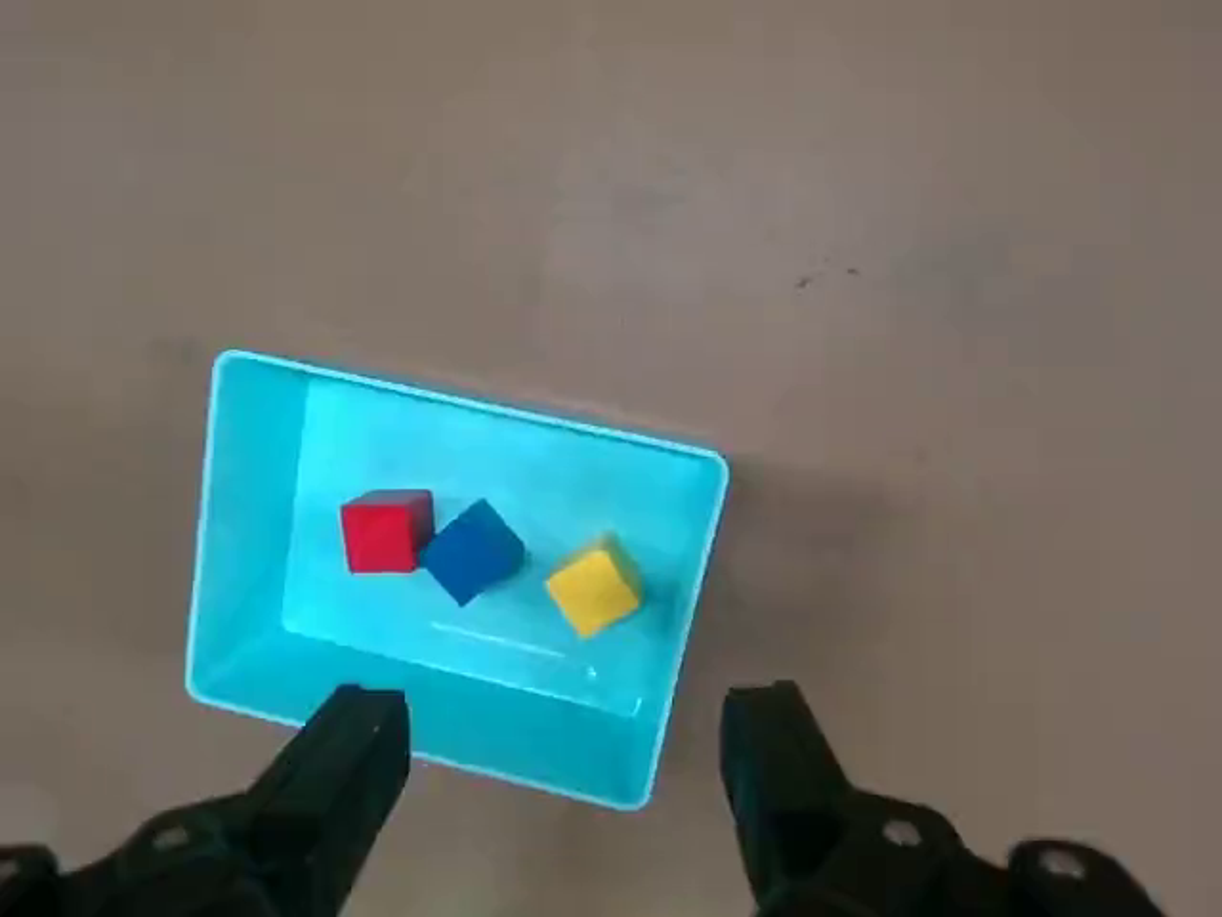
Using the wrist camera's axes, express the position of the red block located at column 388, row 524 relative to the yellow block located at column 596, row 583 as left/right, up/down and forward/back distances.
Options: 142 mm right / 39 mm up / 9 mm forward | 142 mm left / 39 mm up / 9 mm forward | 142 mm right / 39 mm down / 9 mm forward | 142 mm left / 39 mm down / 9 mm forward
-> 142 mm left / 39 mm up / 9 mm forward
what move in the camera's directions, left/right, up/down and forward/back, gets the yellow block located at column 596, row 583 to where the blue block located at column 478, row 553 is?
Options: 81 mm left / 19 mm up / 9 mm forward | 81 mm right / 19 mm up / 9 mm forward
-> 81 mm left / 19 mm up / 9 mm forward
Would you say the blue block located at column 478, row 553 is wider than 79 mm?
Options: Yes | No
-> No
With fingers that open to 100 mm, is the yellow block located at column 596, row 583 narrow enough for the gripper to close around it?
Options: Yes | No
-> Yes
